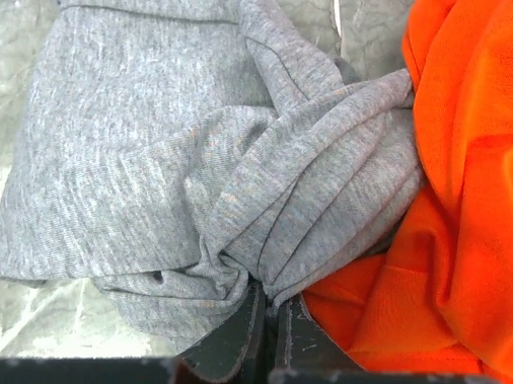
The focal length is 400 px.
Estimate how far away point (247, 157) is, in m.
0.126
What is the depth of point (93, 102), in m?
0.144
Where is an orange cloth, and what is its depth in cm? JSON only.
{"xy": [495, 283], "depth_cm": 11.5}
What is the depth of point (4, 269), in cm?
13.7
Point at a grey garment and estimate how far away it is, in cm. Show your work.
Position in the image: (200, 152)
Opposite edges: (24, 118), (401, 214)
Span in pixels = sqrt((401 - 24)^2 + (214 - 118)^2) = 389 px
Actual span ≈ 14.1 cm
Depth = focal length * actual span / span in pixels = 400 * 14.1 / 389 = 14.5 cm
